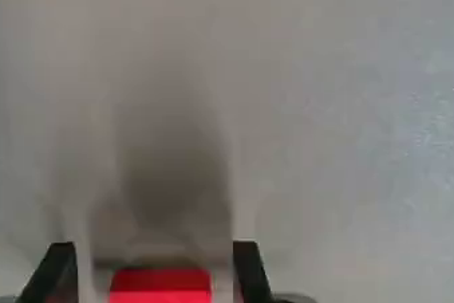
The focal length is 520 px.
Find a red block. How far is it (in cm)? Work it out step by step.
Position in the image: (147, 295)
Edge pixels: (109, 296), (210, 296)
Apparent span = 210 − 109 = 101 px
Real span ≈ 3.0 cm
Depth = focal length × real span ÷ apparent span = 520 × 3.0 ÷ 101 = 15.4 cm
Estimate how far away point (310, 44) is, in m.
0.15
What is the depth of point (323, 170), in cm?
15.9
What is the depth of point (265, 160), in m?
0.16
